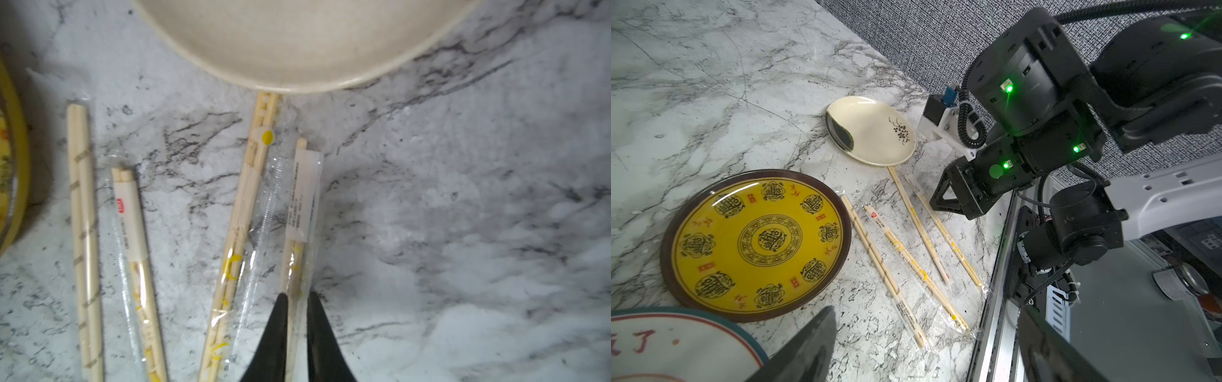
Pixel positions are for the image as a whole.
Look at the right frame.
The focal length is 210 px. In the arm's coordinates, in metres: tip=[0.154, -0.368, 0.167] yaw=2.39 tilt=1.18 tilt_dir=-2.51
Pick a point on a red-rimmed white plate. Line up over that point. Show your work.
Red-rimmed white plate: at (676, 344)
Going straight down, the gripper lands at: (856, 347)
Error right in the picture ~ -0.125 m
Error up in the picture ~ -0.004 m
Picture right, in the arm's axes = (cos(yaw), sin(yaw)) = (cos(2.39), sin(2.39)) = (-0.731, 0.683)
Picture up, in the arm's axes = (-sin(yaw), cos(yaw)) = (-0.683, -0.731)
Move = error right * picture right + error up * picture up = -0.125 * (-0.731, 0.683) + (-0.004) * (-0.683, -0.731) = (0.094, -0.082) m
New position = tip + move = (0.154, -0.368) + (0.094, -0.082) = (0.248, -0.450) m
Length of the move = sqrt(0.094**2 + (-0.082)**2) = 0.125 m
Lined up already (within 0.02 m)? 0.125 >= 0.02, so no
